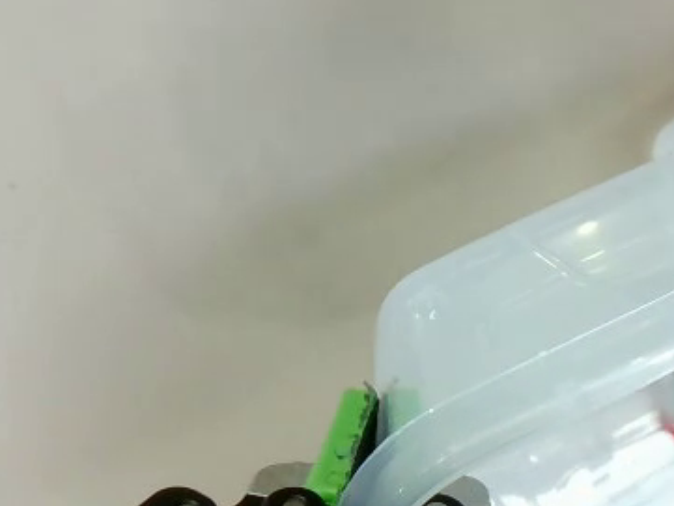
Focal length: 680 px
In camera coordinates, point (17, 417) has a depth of 380 millimetres.
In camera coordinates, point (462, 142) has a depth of 354 millimetres.
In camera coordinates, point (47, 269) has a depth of 357 millimetres.
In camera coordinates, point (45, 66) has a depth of 328 millimetres.
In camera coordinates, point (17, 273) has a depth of 356 millimetres.
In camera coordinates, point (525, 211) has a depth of 366 millimetres.
